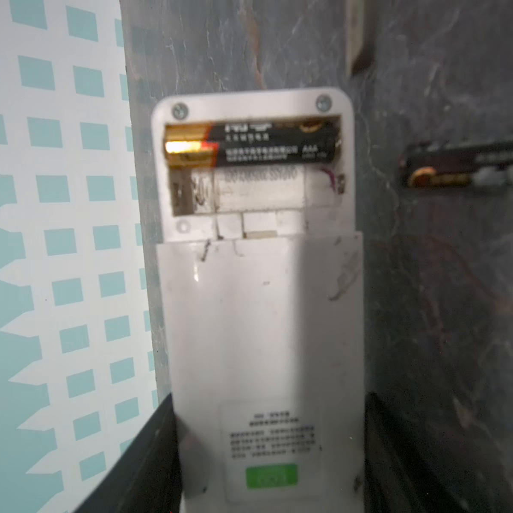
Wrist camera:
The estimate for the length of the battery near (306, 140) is 4.5 cm.
